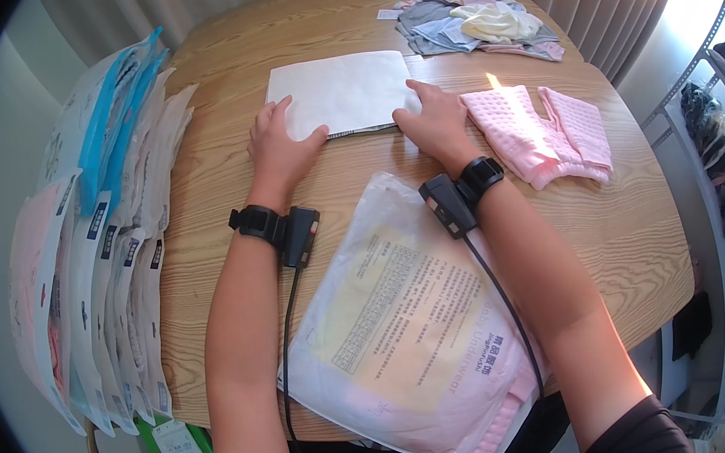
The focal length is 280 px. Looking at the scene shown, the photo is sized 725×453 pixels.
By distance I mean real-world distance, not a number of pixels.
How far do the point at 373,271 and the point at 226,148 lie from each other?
1.059ft

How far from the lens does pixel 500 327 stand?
9.96 inches

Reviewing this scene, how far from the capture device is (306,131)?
0.382 metres

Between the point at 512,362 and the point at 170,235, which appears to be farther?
the point at 170,235

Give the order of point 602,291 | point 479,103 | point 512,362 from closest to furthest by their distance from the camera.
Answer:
point 512,362 < point 602,291 < point 479,103

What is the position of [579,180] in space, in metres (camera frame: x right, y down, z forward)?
(0.328, -0.070, 0.318)

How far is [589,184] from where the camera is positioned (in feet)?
1.026

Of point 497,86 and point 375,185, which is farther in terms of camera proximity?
point 497,86

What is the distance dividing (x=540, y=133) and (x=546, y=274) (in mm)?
214

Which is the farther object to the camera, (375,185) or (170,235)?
(170,235)

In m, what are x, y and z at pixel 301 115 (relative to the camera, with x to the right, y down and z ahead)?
(-0.098, -0.173, 0.400)

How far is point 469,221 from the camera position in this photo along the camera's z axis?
0.883ft

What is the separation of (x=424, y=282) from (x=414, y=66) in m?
0.377

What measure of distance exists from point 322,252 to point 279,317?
9.5 cm

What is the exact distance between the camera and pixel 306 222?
304 mm

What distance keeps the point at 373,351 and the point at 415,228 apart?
0.478 ft

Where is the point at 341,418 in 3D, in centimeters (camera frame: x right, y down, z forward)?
(-2.5, 20.6, 24.2)

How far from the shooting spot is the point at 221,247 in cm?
35.1

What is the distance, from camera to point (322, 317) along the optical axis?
29.7cm

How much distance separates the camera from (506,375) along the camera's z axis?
0.227 m

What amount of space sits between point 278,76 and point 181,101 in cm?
19.4

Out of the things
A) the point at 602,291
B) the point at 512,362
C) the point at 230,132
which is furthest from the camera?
the point at 230,132

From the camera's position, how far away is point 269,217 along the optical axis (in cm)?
29.8
